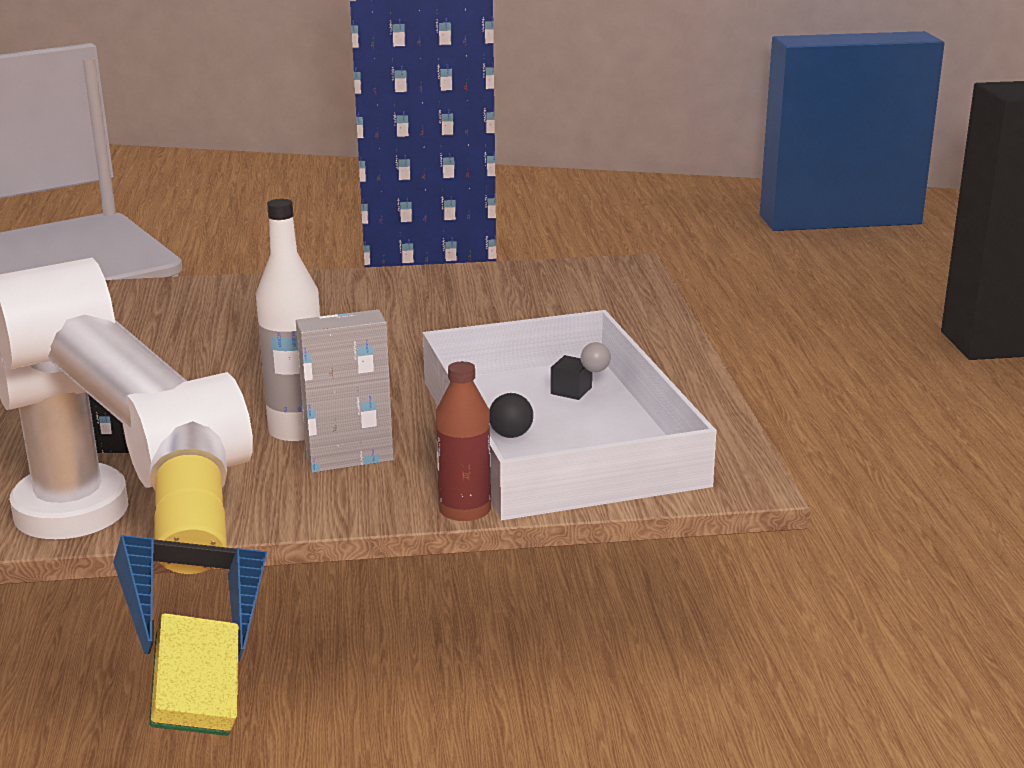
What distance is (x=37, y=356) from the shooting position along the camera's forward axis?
1.436 m

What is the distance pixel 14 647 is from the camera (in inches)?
100.36

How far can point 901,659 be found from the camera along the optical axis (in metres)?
2.498

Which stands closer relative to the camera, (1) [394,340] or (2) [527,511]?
(2) [527,511]

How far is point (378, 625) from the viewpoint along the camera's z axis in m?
2.602

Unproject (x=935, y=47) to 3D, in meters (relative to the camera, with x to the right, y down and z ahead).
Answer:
(1.290, -1.025, 4.325)

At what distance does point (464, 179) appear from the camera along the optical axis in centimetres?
352.3

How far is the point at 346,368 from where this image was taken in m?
1.669

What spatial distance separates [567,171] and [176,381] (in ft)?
12.469

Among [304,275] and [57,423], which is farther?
[304,275]

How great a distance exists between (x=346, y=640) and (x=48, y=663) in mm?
523

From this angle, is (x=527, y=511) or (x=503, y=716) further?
(x=503, y=716)

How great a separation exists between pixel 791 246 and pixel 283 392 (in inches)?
114.62

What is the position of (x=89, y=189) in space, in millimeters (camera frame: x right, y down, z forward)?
(-1479, -681, 4971)

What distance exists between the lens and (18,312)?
1406 millimetres

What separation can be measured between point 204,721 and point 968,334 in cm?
284.8

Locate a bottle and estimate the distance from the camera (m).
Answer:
(278, 323), 1.719 m

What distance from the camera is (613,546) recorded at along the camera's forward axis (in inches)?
111.81
